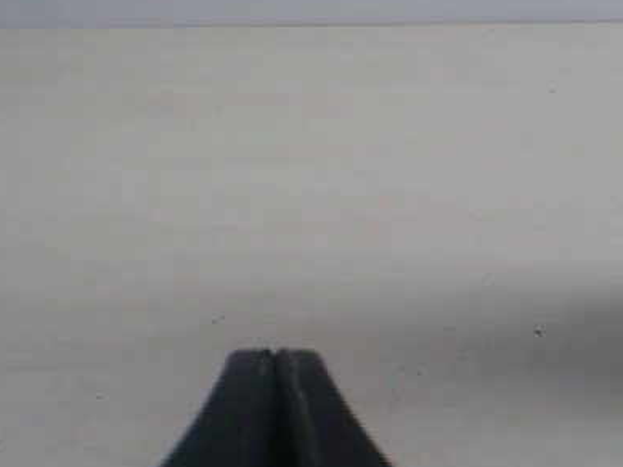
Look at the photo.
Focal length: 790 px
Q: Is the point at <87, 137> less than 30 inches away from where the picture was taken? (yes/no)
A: yes
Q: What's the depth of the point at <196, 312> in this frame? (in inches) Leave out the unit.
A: 15.0
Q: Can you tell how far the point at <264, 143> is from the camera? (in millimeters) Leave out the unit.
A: 506
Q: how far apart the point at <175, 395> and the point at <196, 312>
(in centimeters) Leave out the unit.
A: 5.2
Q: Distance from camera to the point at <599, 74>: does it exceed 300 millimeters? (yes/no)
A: yes
